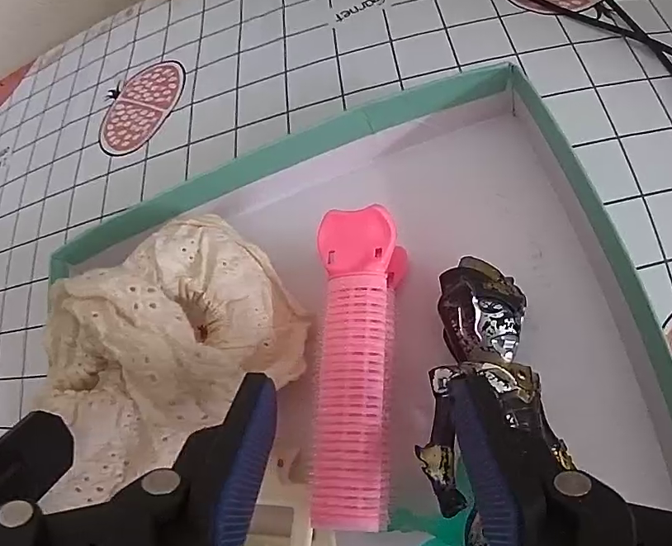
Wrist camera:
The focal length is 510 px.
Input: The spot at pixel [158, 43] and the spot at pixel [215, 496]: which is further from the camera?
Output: the spot at pixel [158, 43]
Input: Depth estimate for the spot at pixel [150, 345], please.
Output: about 16.5 centimetres
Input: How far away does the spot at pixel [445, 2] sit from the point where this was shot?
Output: about 24.6 centimetres
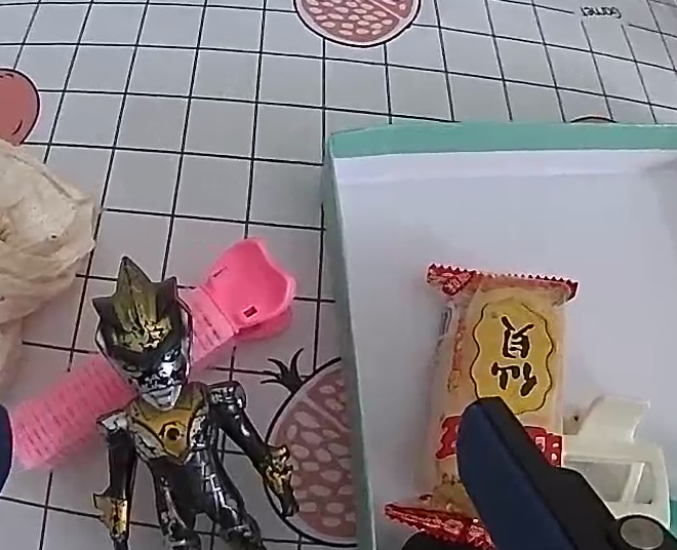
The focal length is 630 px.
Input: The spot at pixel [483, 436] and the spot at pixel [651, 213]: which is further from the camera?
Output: the spot at pixel [651, 213]
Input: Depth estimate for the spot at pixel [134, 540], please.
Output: about 19.4 centimetres
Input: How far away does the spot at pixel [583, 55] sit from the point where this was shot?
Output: about 30.8 centimetres
